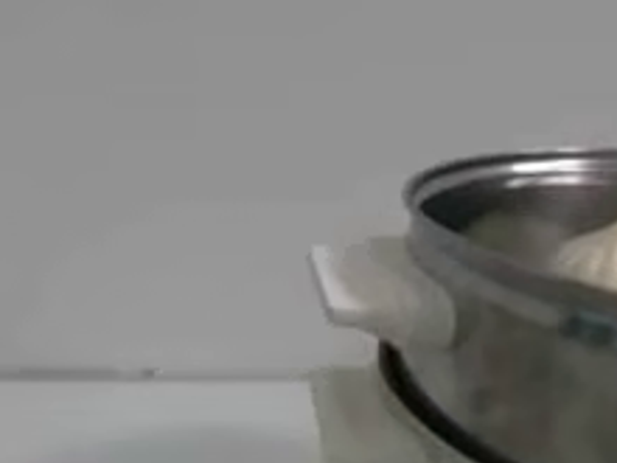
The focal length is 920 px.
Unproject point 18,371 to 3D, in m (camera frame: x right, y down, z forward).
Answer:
(-0.229, 0.109, 0.697)

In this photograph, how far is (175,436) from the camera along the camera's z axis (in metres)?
0.627

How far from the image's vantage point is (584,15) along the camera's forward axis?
713 millimetres

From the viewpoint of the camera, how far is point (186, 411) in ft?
2.188

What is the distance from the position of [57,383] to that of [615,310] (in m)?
0.503

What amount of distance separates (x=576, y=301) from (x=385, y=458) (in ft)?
0.343

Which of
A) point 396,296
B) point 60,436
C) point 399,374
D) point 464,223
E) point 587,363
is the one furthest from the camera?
point 60,436

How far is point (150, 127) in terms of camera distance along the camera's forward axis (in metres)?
0.672

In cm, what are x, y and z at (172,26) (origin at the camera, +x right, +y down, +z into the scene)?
(-9.7, -14.2, 65.7)

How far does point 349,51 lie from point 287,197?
11.1 centimetres

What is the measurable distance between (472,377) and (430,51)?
0.408 m

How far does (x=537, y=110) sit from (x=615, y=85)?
5.7 centimetres

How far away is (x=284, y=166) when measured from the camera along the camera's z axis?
2.294ft

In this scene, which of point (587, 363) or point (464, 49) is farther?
point (464, 49)

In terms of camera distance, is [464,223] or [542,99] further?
[542,99]

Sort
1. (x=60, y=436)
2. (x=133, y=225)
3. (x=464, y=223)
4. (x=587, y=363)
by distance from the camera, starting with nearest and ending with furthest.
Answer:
(x=587, y=363)
(x=464, y=223)
(x=60, y=436)
(x=133, y=225)

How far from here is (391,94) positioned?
701 mm

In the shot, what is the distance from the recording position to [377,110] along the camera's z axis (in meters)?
0.702

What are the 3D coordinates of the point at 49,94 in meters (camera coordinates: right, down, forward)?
(-0.186, -0.099, 0.651)

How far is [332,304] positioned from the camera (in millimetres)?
344

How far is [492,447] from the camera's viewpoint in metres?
0.327

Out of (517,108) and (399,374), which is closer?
(399,374)

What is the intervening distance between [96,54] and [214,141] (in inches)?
4.13
